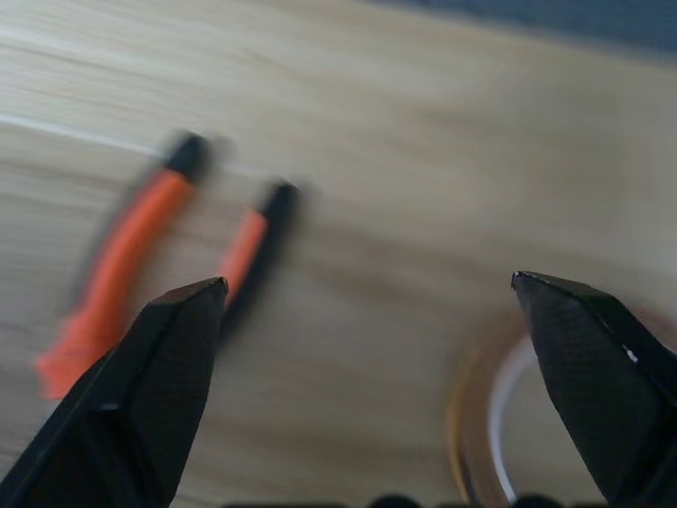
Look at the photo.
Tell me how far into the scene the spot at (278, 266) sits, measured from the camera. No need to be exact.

16 centimetres

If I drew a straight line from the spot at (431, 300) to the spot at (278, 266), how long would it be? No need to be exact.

6 centimetres

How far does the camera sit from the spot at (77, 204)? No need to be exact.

17 centimetres

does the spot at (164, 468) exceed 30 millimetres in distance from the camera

Yes

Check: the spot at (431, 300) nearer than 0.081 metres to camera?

No

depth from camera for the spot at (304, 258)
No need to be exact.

17 centimetres

